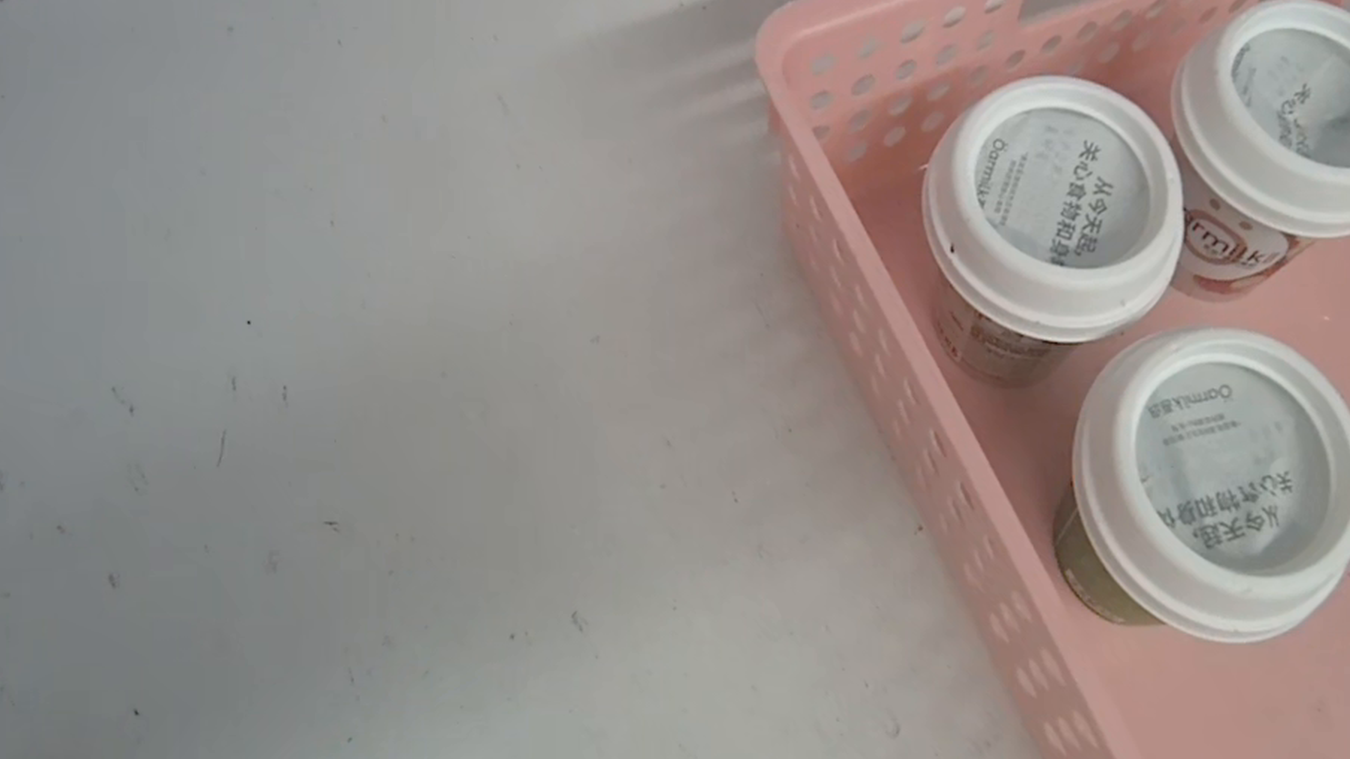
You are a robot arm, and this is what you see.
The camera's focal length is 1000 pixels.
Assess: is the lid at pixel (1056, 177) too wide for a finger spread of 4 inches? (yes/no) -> no
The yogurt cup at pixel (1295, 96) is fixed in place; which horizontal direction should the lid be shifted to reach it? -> right
